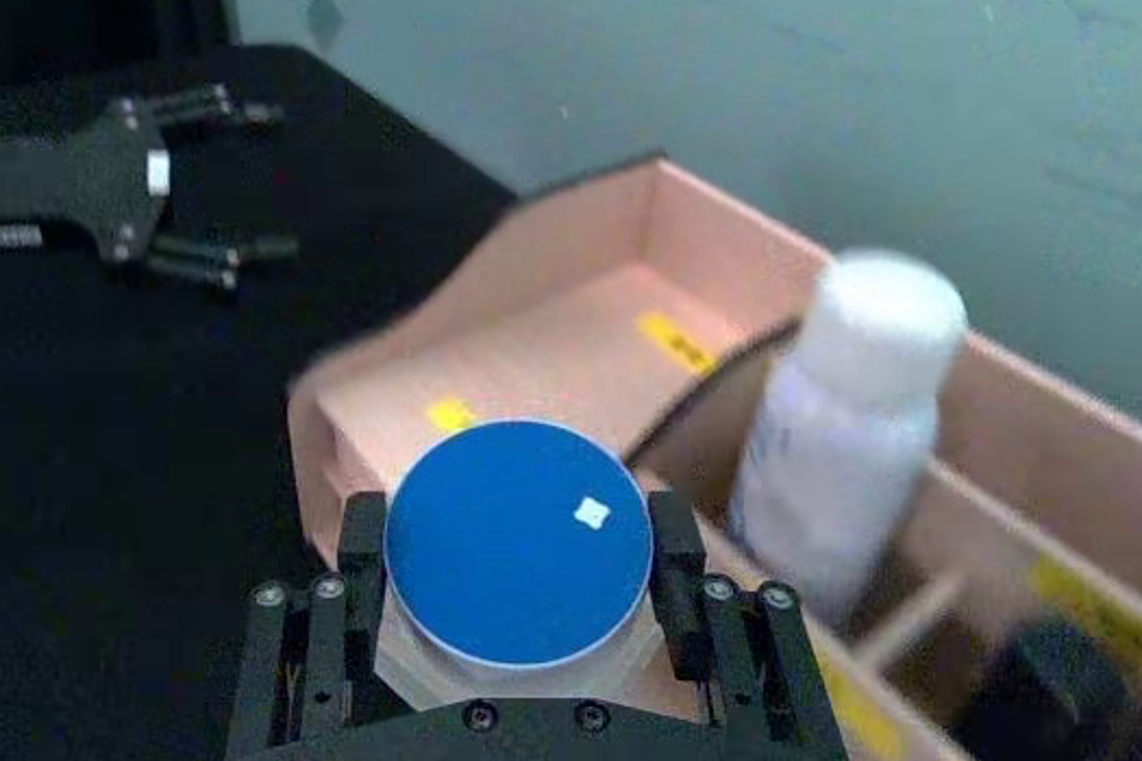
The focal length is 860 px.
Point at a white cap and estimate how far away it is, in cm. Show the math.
Pixel: (882, 335)
Endpoints: (853, 396), (911, 260)
Size in the image = √((911 − 853)² + (396 − 260)²) = 148 px
True size ≈ 3.8 cm
Depth = focal length × true size ÷ size in the image = 860 × 3.8 ÷ 148 = 22.1 cm
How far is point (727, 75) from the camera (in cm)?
45.0
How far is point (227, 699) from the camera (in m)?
0.312
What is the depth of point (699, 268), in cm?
37.8
